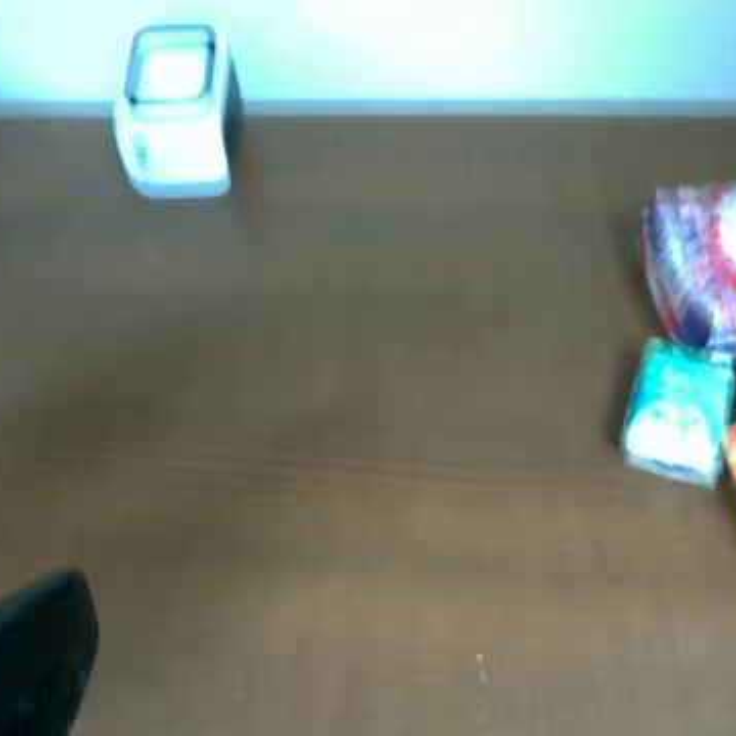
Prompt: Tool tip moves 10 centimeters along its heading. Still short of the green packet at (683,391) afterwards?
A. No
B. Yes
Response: B. Yes

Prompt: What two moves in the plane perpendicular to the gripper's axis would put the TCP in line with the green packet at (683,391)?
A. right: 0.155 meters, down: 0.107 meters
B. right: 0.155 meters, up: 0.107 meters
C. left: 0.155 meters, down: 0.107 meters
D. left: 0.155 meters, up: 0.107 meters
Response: A. right: 0.155 meters, down: 0.107 meters

